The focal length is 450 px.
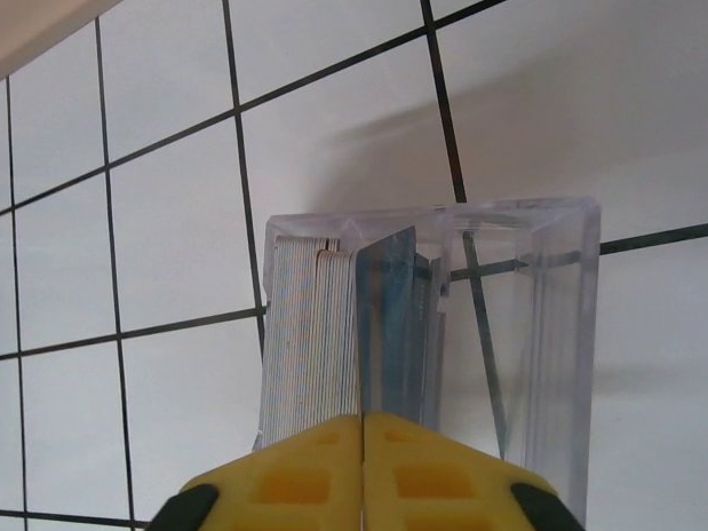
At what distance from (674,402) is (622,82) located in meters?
0.104

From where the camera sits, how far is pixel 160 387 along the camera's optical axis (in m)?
0.235

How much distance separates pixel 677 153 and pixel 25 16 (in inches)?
15.06

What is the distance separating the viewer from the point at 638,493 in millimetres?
140

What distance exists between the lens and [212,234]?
226mm

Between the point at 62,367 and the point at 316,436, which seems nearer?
the point at 316,436

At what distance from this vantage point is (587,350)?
0.146 m

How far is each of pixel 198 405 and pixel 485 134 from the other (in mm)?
182

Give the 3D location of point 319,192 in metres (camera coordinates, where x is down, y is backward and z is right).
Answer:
(-0.032, -0.200, -0.015)

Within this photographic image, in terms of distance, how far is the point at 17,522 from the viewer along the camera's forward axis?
0.928 feet

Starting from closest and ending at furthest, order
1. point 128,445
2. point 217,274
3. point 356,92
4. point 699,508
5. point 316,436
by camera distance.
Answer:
point 316,436 < point 699,508 < point 356,92 < point 217,274 < point 128,445

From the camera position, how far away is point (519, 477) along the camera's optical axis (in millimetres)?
65

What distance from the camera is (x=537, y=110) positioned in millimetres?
161

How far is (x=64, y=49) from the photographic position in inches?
11.48

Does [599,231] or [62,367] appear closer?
[599,231]

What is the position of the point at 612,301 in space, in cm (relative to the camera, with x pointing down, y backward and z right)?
(1.2, -14.7, 8.5)

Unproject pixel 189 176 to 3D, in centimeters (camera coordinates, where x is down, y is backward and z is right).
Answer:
(-4.6, -23.5, -8.6)

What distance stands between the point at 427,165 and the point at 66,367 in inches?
9.68

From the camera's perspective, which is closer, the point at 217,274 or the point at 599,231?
the point at 599,231

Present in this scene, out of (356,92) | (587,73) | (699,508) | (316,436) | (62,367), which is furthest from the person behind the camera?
(62,367)

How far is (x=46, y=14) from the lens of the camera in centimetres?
29.7

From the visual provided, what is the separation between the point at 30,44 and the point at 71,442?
26.7 centimetres

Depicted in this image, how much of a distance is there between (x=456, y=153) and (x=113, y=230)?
200 millimetres
